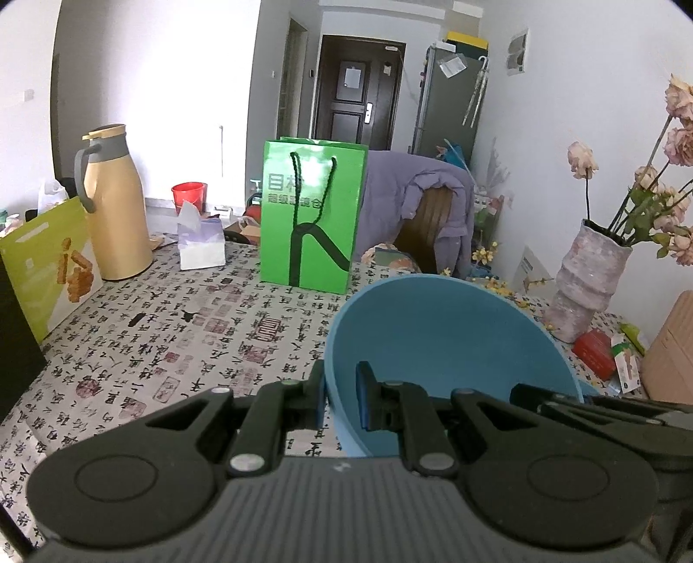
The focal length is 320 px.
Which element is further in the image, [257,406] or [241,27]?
[241,27]

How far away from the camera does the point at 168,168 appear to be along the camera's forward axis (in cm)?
287.9

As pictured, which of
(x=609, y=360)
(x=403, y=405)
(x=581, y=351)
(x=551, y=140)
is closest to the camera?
(x=403, y=405)

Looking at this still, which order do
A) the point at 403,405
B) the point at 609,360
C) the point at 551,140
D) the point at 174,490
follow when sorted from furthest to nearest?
the point at 551,140 → the point at 609,360 → the point at 403,405 → the point at 174,490

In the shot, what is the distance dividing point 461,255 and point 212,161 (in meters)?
2.579

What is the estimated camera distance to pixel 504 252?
1.878 meters

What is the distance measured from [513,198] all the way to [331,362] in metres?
2.105

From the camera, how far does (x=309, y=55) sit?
3726 millimetres

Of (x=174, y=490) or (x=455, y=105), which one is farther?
(x=455, y=105)

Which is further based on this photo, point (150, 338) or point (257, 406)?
point (150, 338)

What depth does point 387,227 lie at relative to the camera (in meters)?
1.260

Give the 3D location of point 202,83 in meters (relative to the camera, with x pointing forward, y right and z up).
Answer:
(2.375, -1.310, 1.911)

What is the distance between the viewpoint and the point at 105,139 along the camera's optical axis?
0.464 meters

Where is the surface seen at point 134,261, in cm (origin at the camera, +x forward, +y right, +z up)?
(61.0, -46.3, 5.9)

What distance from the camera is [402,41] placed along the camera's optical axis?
376.2 centimetres

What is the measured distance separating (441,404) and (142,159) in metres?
3.817

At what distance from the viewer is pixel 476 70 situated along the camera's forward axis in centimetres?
240.9

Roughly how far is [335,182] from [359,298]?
0.417 m

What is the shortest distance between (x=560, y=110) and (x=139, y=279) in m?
1.924

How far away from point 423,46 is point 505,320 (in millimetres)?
5185

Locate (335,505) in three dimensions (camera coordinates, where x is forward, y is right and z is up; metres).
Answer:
(0.047, -0.001, -0.038)

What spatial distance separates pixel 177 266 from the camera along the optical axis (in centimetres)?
67.7

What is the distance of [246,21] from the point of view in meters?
2.027
